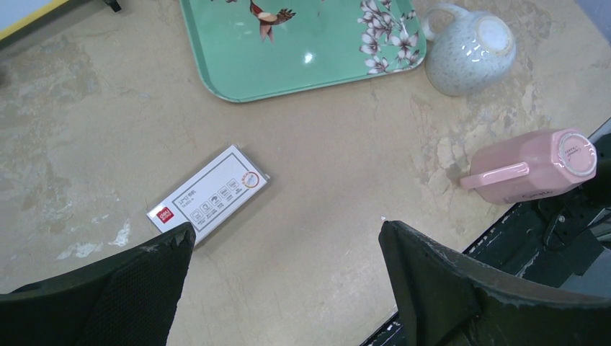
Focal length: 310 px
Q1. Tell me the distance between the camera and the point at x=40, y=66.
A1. 33.8 cm

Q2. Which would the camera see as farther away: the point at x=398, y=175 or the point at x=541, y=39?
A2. the point at x=541, y=39

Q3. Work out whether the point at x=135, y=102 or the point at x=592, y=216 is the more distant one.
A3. the point at x=592, y=216

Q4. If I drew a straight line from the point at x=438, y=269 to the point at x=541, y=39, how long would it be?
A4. 57.8 cm

